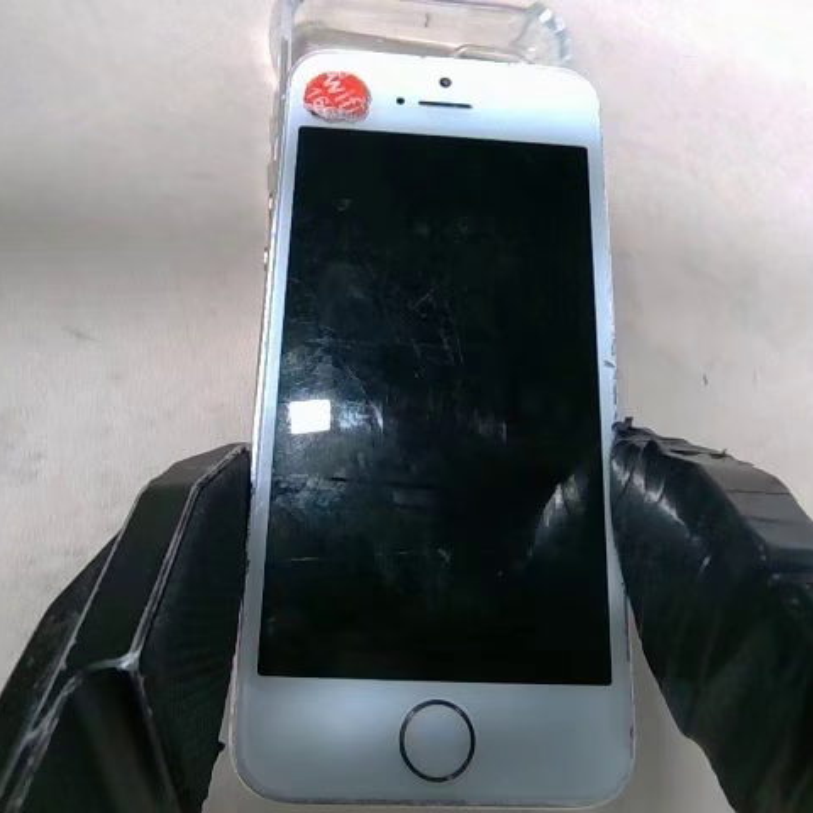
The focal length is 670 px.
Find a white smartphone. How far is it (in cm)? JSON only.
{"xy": [434, 651], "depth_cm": 8.8}
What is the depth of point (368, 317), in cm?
10.3
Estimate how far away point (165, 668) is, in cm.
6.3
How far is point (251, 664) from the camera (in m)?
0.087
